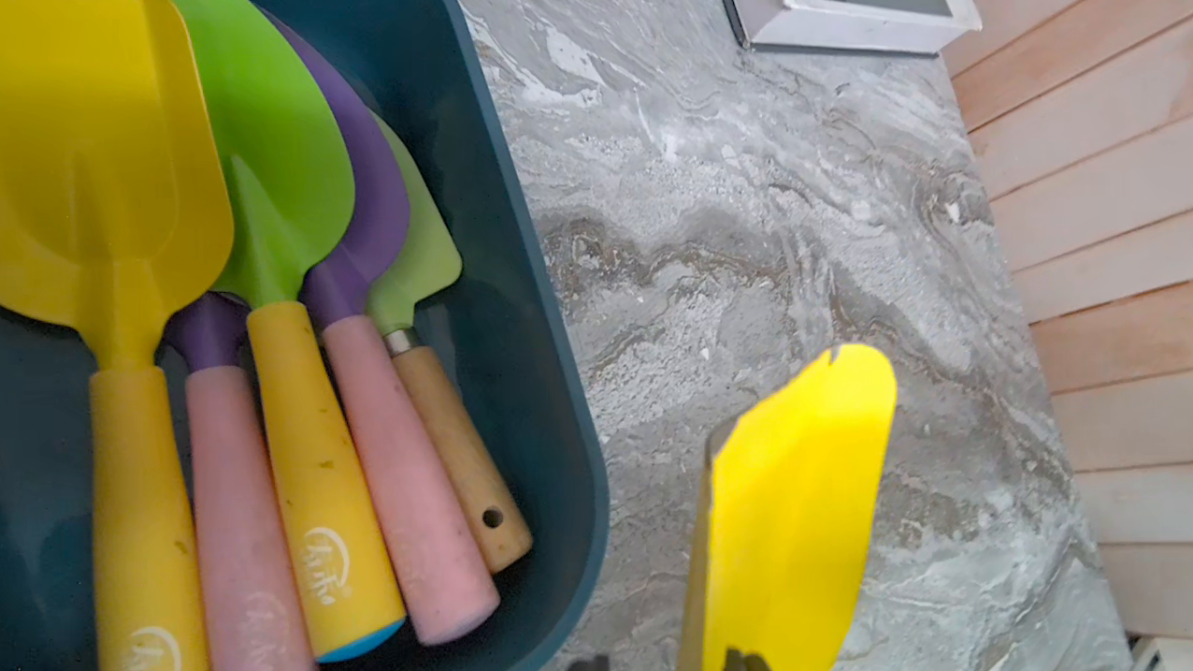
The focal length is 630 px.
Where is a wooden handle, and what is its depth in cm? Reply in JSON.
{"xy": [491, 511], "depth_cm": 21.6}
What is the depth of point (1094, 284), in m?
0.562
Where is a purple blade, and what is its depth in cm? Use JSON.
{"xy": [205, 331], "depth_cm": 20.0}
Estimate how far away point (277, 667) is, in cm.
17.1
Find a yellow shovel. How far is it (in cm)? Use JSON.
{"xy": [49, 90], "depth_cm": 17.5}
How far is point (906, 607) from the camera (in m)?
0.377
